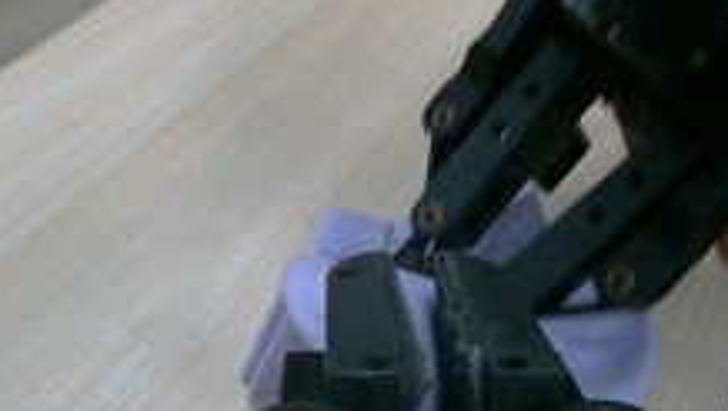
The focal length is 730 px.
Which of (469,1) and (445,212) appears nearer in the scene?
(445,212)

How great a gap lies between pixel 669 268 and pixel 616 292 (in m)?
0.013

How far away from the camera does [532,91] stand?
0.504ft

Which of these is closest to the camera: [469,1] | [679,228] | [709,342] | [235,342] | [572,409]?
[572,409]

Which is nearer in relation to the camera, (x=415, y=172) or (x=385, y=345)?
(x=385, y=345)

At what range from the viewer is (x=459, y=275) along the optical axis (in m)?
0.097

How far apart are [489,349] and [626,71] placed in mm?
81

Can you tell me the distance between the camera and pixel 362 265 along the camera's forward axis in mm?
103

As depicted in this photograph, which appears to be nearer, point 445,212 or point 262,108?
point 445,212

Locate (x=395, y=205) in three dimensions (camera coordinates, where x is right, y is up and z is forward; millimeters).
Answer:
(10, 0, 231)

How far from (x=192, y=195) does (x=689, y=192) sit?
13.8 cm

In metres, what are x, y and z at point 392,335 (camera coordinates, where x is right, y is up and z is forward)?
(0.003, -0.015, 0.083)

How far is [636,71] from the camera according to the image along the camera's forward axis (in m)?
0.135

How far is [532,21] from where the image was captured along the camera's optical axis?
0.151m

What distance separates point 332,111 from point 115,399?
124 millimetres

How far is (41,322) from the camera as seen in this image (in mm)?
177

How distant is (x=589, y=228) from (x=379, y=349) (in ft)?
0.239

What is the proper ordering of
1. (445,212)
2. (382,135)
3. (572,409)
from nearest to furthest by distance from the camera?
(572,409)
(445,212)
(382,135)

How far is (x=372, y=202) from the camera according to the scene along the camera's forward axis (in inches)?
9.04

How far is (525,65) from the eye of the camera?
0.157 m

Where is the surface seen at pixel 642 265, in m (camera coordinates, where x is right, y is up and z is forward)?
(0.052, -0.011, 0.134)

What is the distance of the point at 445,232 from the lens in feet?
0.515

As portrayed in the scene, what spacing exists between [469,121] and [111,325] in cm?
10.2
